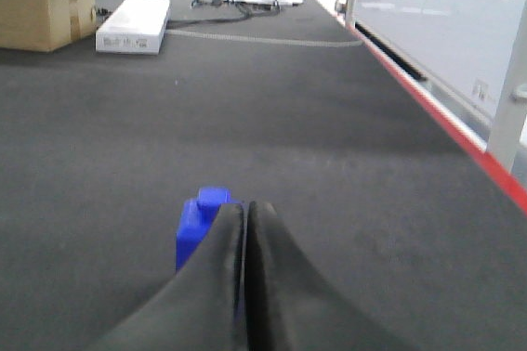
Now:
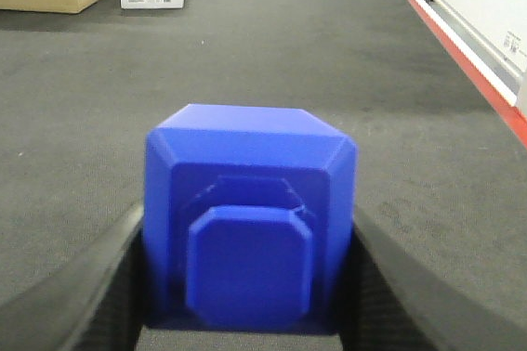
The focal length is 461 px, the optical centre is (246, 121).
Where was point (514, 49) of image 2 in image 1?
[483, 96]
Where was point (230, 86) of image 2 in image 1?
[201, 122]
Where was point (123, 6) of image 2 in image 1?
[97, 48]
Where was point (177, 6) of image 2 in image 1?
[152, 52]
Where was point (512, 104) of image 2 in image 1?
[484, 147]
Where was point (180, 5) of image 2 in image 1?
[156, 51]
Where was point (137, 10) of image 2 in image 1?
[111, 53]
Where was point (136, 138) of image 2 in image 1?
[98, 164]
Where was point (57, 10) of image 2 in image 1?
[28, 48]
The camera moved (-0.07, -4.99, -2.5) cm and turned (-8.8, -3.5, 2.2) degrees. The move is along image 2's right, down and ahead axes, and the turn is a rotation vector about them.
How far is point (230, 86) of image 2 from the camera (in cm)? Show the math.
Same point in image 1: (201, 122)
Lens distortion: small
Corrected for the turn = (201, 122) rotated by (8.8, 3.5, -2.2) degrees = (228, 52)
Parallax in y = 52 − 86 = -34 px
Pixels from centre = 52 − 121 = -69 px
Depth = (focal length × move down − pixels from centre × move ahead) / parallax = (461 × (-4.99) − (-69) × (-2.5)) / (-34) = (-2300.39 − 172.5) / (-34) = -2472.89 / (-34) = 72.7 cm
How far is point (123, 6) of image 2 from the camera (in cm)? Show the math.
Same point in image 1: (97, 48)
Lens distortion: small
Corrected for the turn = (97, 48) rotated by (8.8, 3.5, -2.2) degrees = (119, -19)
Parallax in y = -19 − 6 = -25 px
Pixels from centre = -19 − 121 = -140 px
Depth = (focal length × move down − pixels from centre × move ahead) / parallax = (461 × (-4.99) − (-140) × (-2.5)) / (-25) = (-2300.39 − 350) / (-25) = -2650.39 / (-25) = 106.0 cm
